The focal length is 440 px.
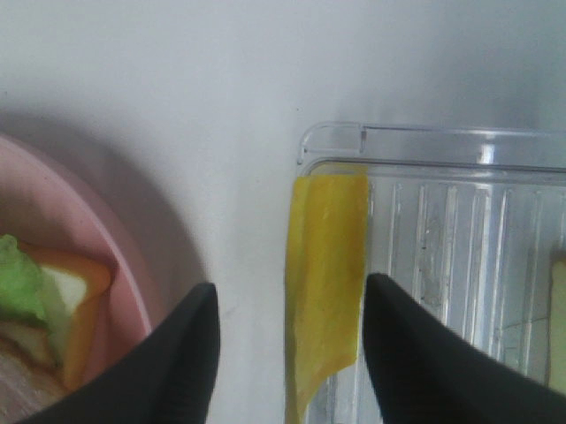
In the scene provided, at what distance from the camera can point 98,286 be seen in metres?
0.18

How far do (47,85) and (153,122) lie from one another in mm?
51

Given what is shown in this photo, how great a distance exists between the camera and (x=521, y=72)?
17.9 cm

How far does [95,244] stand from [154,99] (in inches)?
2.68

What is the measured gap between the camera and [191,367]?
0.09 meters

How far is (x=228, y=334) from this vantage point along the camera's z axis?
7.87 inches

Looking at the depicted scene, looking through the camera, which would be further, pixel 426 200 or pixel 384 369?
pixel 426 200

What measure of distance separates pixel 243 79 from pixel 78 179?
0.08 metres

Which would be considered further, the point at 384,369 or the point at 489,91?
the point at 489,91

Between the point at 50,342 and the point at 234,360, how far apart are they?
7.6cm

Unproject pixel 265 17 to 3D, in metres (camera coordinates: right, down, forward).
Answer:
(-0.007, -0.075, 0.187)

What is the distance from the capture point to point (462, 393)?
0.218 ft

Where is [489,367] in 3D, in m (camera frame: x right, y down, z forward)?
(0.035, 0.029, 0.076)

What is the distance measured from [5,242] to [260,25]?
5.35 inches

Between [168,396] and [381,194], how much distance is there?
13.4cm

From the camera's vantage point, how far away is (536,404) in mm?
63

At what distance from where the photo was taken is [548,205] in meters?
0.18

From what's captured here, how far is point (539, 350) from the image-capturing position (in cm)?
18.4

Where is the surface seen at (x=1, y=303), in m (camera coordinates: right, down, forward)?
(-0.112, 0.043, 0.178)

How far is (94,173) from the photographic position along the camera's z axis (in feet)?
0.66
